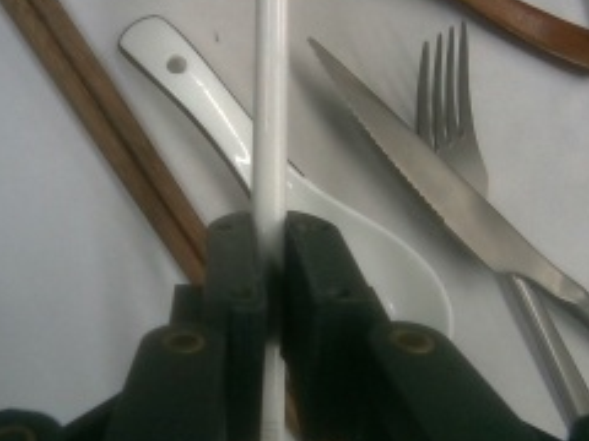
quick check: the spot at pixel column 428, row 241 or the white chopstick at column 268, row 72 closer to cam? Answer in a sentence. Measured from the camera, the closer of the spot at pixel column 428, row 241 and the white chopstick at column 268, row 72 is the white chopstick at column 268, row 72.
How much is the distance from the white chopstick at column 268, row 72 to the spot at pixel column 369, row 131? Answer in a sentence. The vector from the white chopstick at column 268, row 72 to the spot at pixel column 369, row 131 has a length of 83 mm.
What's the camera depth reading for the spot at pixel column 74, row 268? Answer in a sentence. From where the picture was taken, the spot at pixel column 74, row 268 is about 149 mm away.
